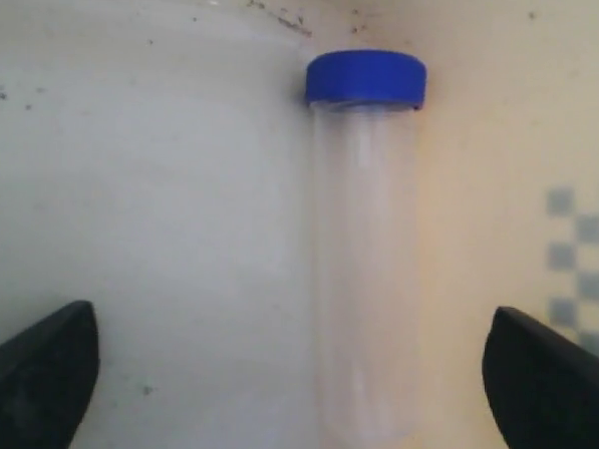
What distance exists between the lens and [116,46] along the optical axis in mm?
114

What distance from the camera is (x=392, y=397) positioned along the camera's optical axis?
0.449 ft

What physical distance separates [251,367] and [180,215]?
0.142ft

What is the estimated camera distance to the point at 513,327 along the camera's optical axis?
111mm

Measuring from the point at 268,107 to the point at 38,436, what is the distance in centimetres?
8.8

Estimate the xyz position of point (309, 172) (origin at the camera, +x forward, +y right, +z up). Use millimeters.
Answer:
(133, 3, 14)

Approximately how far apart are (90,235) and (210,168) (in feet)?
0.104

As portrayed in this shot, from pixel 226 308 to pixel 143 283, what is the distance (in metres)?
0.021

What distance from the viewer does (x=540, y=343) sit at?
101 millimetres

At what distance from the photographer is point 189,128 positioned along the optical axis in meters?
0.121

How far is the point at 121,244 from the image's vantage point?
0.382ft

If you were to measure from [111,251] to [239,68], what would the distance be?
5.5 cm

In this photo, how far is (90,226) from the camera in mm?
114

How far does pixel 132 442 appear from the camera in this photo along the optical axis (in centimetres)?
11.9

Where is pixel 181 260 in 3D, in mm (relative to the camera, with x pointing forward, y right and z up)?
(122, -29, -9)

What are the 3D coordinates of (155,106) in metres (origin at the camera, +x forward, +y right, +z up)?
(0.118, -0.034, 0.028)

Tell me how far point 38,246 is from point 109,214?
0.016 meters

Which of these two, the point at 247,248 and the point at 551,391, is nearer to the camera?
the point at 551,391

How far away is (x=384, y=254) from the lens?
133mm

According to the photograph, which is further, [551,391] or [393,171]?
[393,171]
